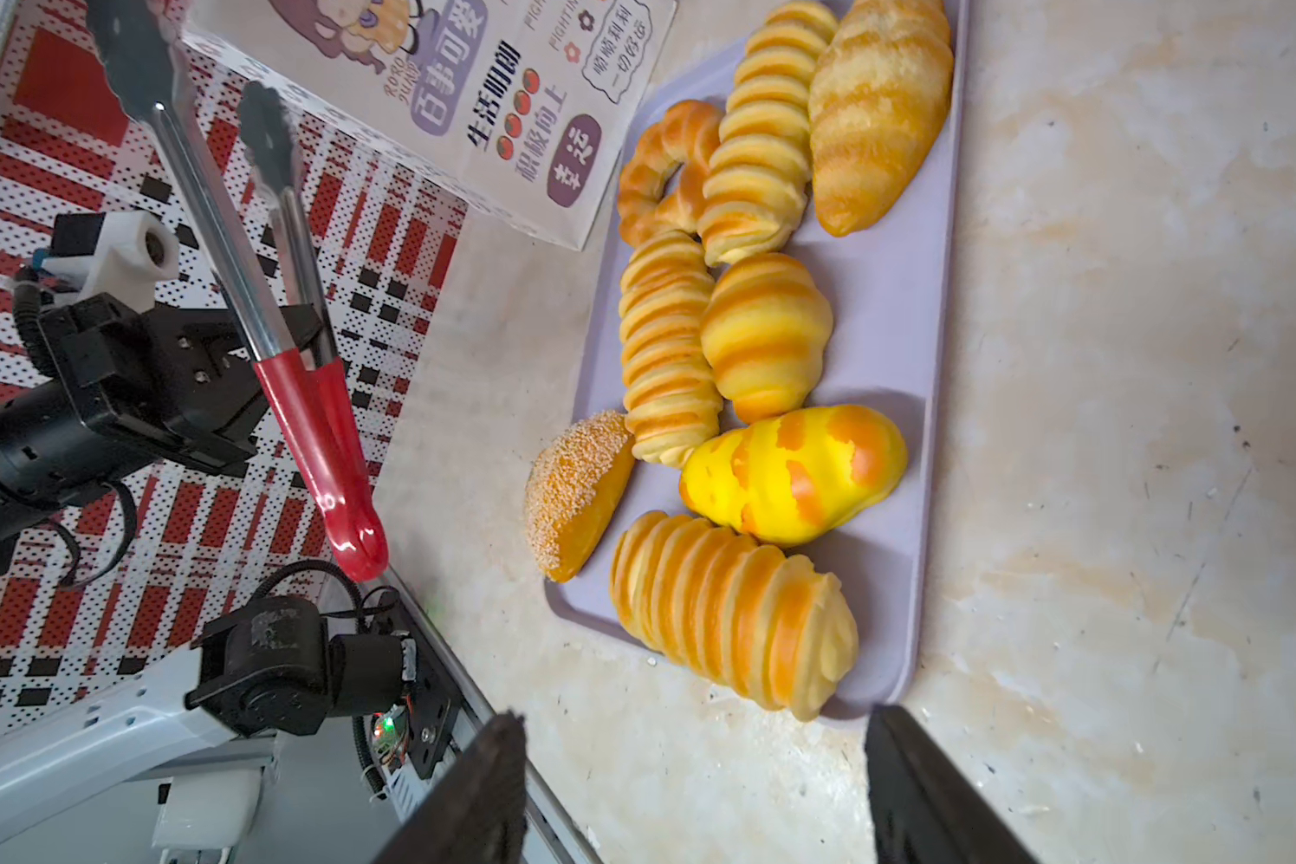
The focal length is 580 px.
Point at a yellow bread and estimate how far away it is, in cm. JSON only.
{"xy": [767, 321], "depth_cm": 28.1}
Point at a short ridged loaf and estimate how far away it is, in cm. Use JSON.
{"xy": [733, 607], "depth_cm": 24.3}
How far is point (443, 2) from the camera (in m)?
0.37
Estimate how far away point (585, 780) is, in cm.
35.5
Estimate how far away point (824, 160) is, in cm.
29.1
